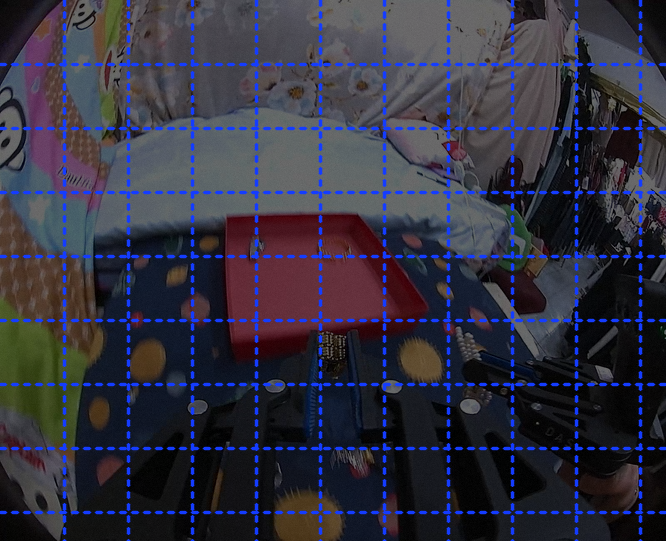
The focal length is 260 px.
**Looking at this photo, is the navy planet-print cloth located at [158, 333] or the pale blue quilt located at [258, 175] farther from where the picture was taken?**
pale blue quilt

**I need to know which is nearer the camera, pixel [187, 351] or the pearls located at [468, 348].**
pearls located at [468, 348]

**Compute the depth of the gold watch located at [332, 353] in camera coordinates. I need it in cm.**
12.1

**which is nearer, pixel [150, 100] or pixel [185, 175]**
pixel [185, 175]

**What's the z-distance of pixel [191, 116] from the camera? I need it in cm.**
85.3

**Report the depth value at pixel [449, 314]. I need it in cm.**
38.5

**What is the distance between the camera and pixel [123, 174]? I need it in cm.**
44.3

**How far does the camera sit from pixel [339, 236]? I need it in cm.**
48.4

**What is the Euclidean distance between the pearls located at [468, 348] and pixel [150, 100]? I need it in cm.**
128.9

